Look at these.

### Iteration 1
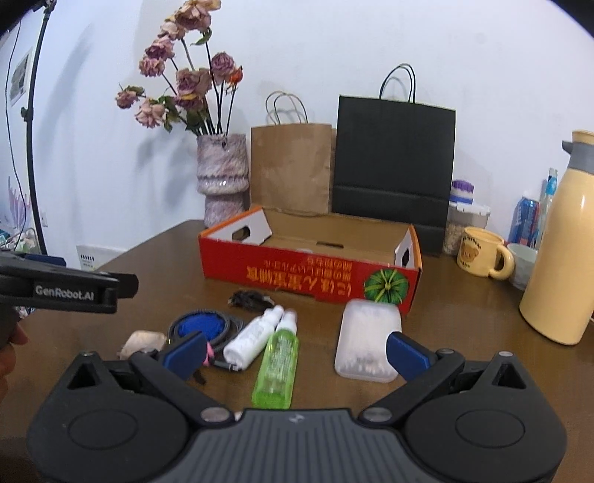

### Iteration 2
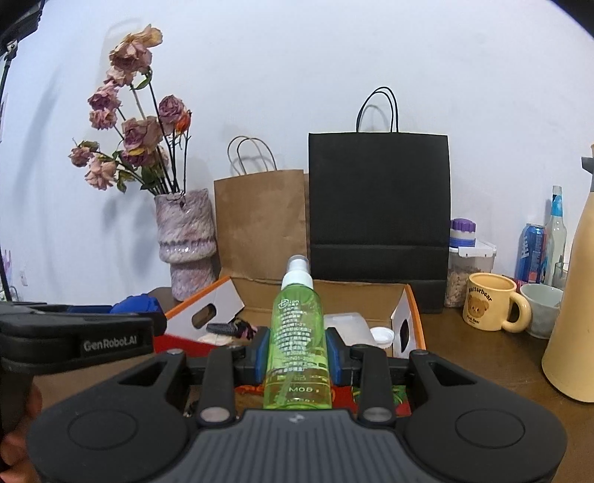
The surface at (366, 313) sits 46 centimeters from the camera.
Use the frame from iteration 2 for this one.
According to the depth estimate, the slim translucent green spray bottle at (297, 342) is 12 centimeters from the camera.
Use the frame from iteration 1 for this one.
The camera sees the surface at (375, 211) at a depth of 56 centimeters.
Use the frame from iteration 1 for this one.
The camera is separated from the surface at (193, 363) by 11 centimeters.
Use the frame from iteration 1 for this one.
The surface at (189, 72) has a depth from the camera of 43 centimeters.
